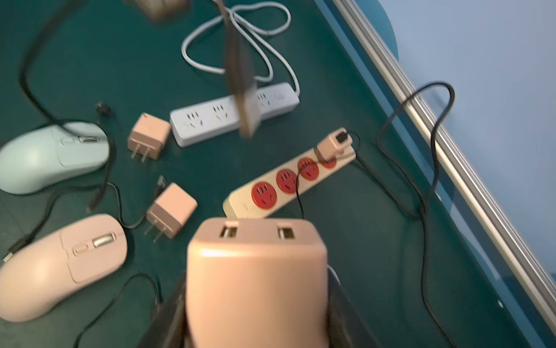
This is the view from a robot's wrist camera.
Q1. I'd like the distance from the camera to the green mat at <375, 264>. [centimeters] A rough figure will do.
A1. around 45cm

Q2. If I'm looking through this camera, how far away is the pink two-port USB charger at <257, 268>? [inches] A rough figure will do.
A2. around 3in

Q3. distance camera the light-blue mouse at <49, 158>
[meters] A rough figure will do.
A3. around 0.26m

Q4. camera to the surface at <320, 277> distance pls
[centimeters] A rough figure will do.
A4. around 8cm

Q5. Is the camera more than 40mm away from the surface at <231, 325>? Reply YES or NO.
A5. YES

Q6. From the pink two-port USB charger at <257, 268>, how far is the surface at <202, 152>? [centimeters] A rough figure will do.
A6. around 34cm

